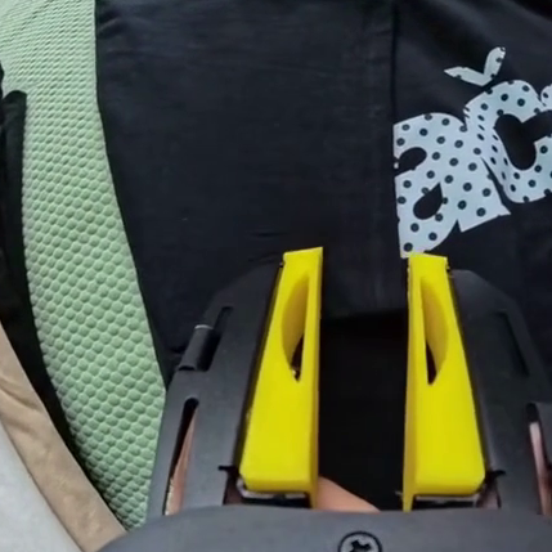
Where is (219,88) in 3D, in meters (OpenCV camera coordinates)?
(-0.041, -0.119, 0.217)

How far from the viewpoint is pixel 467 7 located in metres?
0.205

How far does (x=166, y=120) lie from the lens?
0.710ft

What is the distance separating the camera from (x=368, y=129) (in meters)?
0.203

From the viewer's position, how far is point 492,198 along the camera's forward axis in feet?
0.602

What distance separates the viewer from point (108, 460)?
0.642 ft

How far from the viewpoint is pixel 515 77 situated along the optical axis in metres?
0.191

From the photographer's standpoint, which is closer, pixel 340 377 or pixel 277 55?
pixel 340 377

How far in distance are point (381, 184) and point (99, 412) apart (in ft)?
0.698

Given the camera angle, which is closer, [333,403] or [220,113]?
[333,403]

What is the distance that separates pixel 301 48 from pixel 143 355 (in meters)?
0.215

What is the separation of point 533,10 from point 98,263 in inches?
14.68

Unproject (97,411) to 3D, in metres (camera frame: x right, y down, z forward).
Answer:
(-0.110, 0.078, 0.199)

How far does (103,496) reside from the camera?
0.192m

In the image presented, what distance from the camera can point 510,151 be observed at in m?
0.186

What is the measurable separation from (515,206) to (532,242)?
0.025m

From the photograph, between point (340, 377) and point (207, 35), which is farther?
point (207, 35)

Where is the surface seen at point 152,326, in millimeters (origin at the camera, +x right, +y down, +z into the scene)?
(-69, 27, 198)

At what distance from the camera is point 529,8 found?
0.196 metres

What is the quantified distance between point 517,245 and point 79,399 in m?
0.279

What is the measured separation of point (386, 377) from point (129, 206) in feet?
0.564
